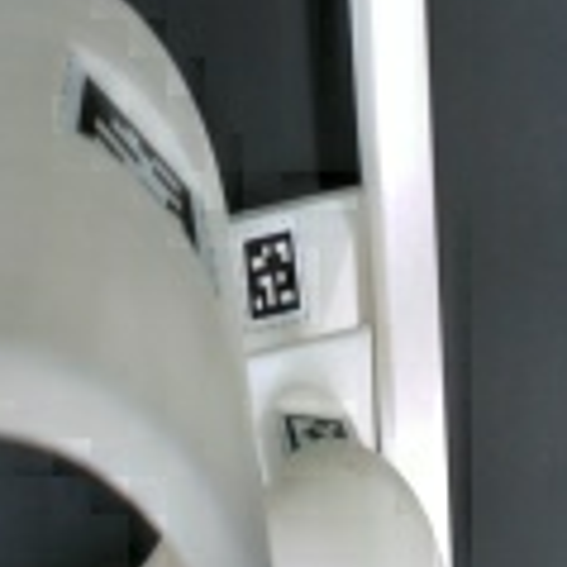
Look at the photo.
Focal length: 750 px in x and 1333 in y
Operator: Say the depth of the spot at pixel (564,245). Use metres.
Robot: Around 0.343 m.
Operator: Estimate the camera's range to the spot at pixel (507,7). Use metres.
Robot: Around 0.324 m.
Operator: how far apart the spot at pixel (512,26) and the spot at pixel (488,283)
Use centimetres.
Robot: Around 6.2 cm.
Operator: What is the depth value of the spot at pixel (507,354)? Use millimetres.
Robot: Around 345 mm.
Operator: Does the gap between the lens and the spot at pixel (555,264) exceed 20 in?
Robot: Nope.
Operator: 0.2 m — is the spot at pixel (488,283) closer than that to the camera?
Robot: Nope.
